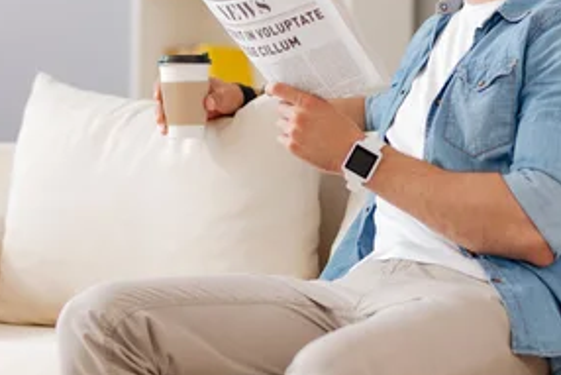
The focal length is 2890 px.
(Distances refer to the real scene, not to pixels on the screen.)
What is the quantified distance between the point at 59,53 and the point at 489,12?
3.68 meters

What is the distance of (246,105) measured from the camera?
4.62 meters

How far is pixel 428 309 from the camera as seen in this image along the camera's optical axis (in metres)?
3.62

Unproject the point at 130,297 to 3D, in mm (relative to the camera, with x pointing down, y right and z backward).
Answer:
(144, -197, -3782)

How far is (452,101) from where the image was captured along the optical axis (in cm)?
396

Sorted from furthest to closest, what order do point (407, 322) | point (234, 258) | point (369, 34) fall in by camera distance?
point (369, 34) > point (234, 258) > point (407, 322)

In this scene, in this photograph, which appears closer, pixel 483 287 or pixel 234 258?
pixel 483 287

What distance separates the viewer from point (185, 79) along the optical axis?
448 centimetres

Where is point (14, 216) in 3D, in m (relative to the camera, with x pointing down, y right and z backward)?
(0.05, -0.45, -4.89)

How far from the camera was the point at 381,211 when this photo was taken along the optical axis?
4.12m

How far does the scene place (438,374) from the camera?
3.51 meters

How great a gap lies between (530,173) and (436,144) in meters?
0.29

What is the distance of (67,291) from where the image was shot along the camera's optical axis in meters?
4.74

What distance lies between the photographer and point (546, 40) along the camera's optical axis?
12.6 ft

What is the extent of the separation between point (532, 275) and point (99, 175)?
1.20 metres

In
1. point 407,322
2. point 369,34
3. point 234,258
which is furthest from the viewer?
point 369,34

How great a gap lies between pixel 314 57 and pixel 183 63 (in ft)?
1.64

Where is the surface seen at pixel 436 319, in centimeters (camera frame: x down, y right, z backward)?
(16, 19, -359)

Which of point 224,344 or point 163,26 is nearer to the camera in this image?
point 224,344

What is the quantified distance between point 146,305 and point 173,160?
935mm

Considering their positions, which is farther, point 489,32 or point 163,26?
point 163,26

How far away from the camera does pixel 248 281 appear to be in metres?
3.91

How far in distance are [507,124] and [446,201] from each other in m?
0.19
